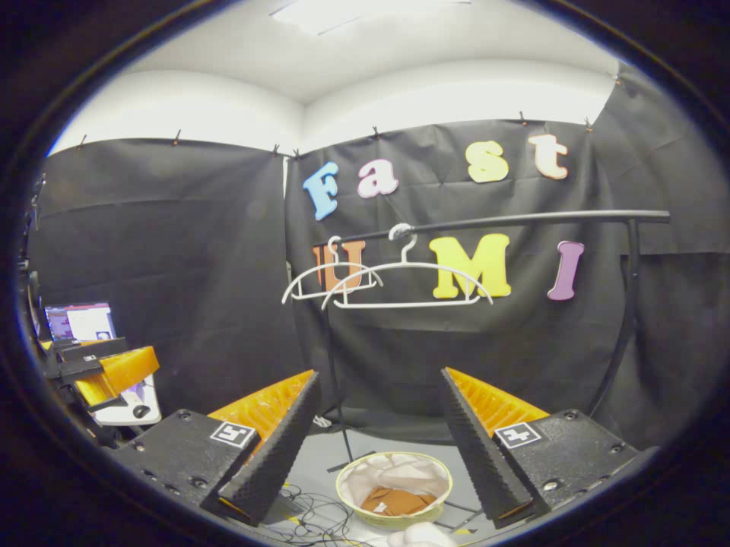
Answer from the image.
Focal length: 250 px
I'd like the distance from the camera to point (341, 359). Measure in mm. I'd say 1207 millimeters.
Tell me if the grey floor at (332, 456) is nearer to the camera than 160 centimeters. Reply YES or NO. YES
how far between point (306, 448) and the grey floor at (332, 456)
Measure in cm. About 16.7 centimeters apart.
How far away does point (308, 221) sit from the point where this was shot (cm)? Depth: 132.9 centimeters.
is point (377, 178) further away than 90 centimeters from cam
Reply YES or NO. YES
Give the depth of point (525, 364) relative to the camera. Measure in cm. 83.3 centimeters, roughly.
